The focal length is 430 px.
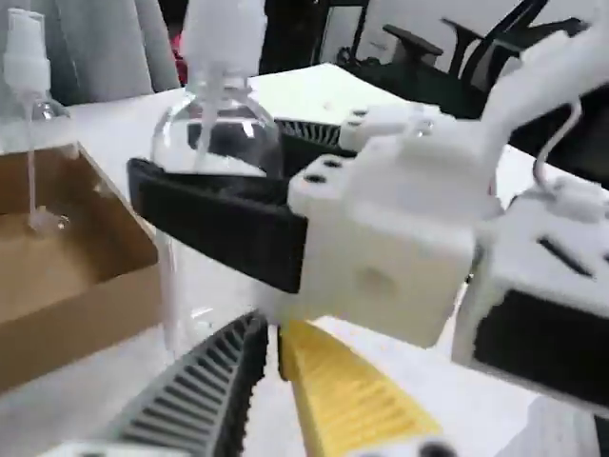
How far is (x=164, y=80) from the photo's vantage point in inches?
21.04

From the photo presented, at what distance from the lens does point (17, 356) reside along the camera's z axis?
21.5cm

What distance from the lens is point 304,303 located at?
0.417 feet

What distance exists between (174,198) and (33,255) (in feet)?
0.832

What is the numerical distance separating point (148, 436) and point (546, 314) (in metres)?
0.087

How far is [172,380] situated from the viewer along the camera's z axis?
0.093 m

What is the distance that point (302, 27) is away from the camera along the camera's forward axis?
1898 mm

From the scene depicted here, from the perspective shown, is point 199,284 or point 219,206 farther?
point 199,284

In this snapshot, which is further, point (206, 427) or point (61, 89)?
point (61, 89)

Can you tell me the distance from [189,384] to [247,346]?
0.020 metres

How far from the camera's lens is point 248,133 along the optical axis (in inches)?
5.52

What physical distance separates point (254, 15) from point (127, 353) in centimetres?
21.1

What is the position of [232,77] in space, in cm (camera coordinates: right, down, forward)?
(-2.3, -4.7, 13.4)

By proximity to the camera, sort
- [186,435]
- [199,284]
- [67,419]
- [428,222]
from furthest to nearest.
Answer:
1. [67,419]
2. [199,284]
3. [428,222]
4. [186,435]

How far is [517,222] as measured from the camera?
12.0 centimetres

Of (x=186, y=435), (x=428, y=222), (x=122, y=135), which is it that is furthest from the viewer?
(x=122, y=135)

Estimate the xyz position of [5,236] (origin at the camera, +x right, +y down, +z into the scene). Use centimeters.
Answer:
(-22.9, 0.5, 32.7)

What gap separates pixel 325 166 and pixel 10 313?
10.08 inches

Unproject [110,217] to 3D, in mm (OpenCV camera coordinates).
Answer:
(-149, -9, 329)

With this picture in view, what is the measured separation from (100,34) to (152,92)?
0.095 m

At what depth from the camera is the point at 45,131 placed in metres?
0.285

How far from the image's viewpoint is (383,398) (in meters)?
0.091
